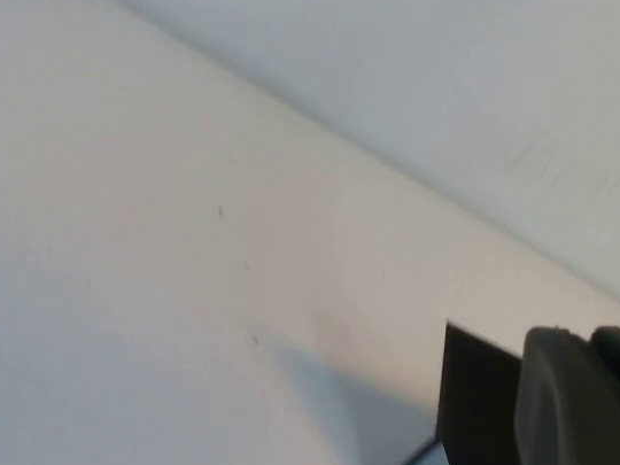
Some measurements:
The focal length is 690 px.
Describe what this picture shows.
A blurry view of a plain pale surface with a few small dark marks and a soft shadow, with a black angular object and dark rounded parts at the lower right.
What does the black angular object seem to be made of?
Possibly plastic or painted metal
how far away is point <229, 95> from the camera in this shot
The depth is 565 mm.
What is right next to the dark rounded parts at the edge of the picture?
A black, flat-sided object with a sharp corner is just to their left.
